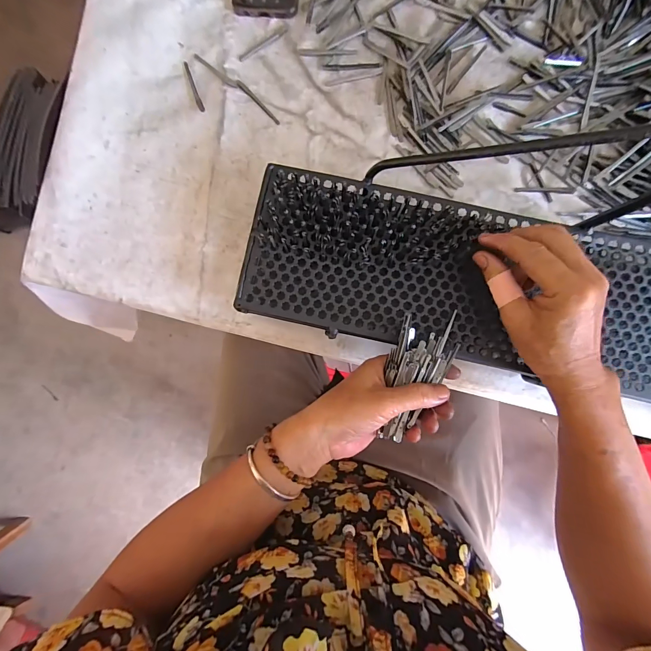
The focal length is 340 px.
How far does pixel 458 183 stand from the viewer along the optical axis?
375 mm

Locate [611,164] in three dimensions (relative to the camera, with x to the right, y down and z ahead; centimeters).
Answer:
(31.5, -17.7, 37.0)

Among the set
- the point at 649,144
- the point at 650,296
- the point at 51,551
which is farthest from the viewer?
the point at 51,551

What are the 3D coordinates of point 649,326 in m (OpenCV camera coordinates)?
(0.296, 0.001, 0.307)

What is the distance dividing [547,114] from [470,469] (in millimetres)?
419

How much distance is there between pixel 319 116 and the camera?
0.39 m

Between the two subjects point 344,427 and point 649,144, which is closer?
point 344,427

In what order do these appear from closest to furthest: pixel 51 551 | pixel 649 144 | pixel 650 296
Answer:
pixel 650 296
pixel 649 144
pixel 51 551

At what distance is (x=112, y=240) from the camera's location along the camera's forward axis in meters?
0.39

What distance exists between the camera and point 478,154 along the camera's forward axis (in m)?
0.24

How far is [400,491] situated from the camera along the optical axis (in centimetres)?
36.7

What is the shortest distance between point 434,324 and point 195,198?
0.973 feet

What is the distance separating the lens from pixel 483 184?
0.38 m

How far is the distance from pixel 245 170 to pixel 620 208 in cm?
36.2

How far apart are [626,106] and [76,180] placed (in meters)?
0.63

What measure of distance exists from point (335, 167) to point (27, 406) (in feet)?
3.92

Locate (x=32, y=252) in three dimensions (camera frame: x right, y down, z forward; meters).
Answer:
(-0.340, -0.085, 0.390)

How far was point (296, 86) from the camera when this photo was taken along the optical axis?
39.2 centimetres

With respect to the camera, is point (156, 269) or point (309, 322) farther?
point (156, 269)

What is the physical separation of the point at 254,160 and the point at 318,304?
7.95 inches

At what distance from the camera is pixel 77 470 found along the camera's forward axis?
3.295 feet

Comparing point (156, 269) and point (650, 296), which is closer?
point (650, 296)

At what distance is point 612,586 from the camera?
25.8cm
